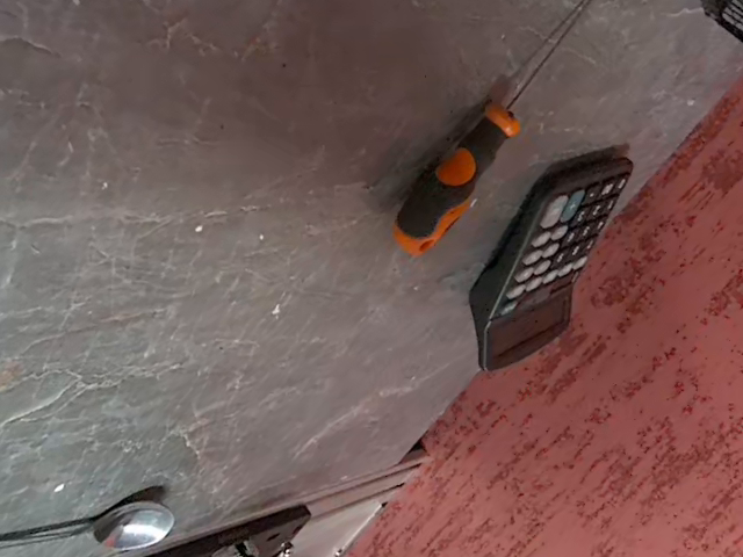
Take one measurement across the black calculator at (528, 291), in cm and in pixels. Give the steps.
Actual span: about 16.7 cm
Edges: (482, 368), (612, 154)
Span in the image = sqrt((612 - 482)^2 + (368 - 154)^2) = 250 px
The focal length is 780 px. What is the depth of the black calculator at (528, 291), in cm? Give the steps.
Depth = focal length * actual span / span in the image = 780 * 16.7 / 250 = 52.1 cm
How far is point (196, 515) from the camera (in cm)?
50.6
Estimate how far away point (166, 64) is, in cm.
23.2
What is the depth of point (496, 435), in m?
0.795
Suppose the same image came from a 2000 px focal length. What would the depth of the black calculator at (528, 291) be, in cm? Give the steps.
Depth = focal length * actual span / span in the image = 2000 * 16.7 / 250 = 133.6 cm
